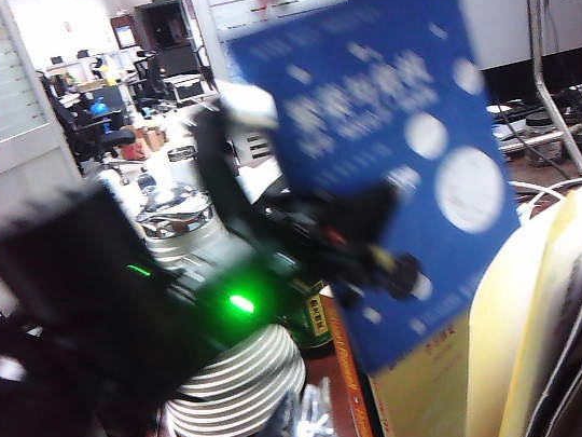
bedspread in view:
no
